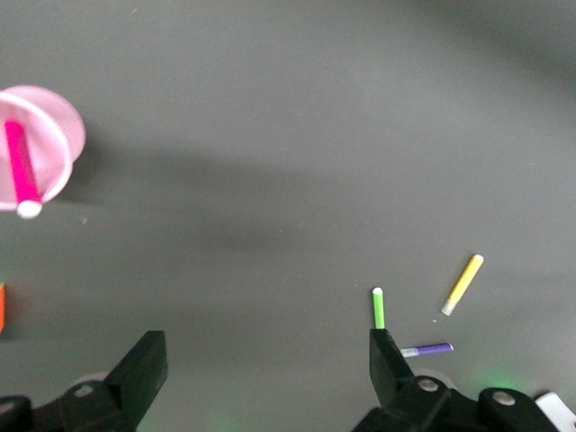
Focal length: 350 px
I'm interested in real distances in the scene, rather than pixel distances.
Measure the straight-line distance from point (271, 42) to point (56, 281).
~0.368m
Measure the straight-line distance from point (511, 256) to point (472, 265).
~0.112m
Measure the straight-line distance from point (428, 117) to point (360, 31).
~0.159m
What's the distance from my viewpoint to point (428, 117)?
Point (428, 117) sits about 0.492m away.
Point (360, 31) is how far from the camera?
Looks like 0.411m.
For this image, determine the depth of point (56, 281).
Point (56, 281) sits about 0.404m away.
